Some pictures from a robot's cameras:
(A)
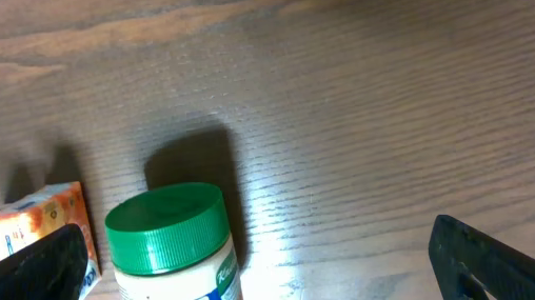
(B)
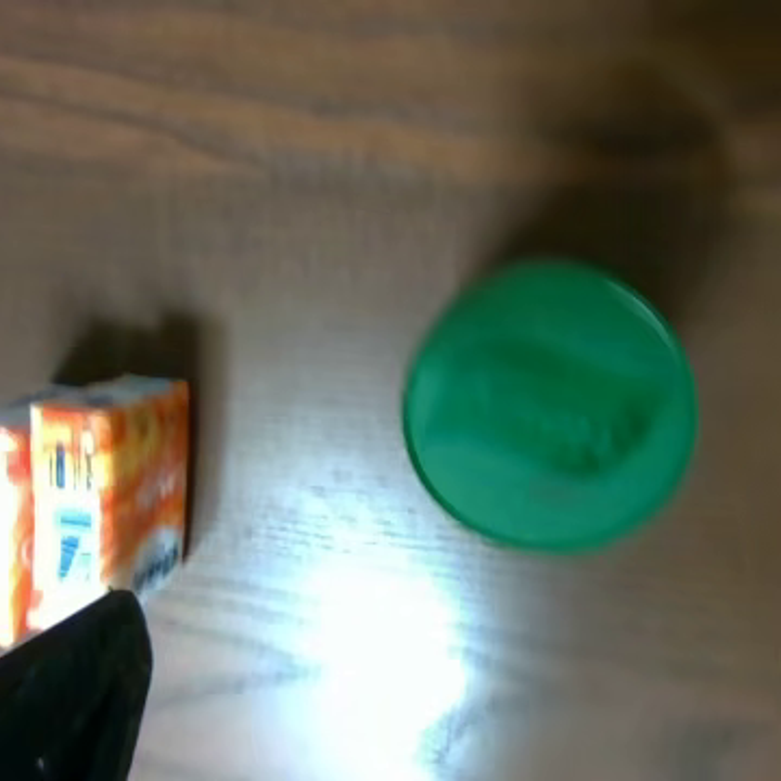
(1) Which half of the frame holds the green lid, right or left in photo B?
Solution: Right.
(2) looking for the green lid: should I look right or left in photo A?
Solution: Left.
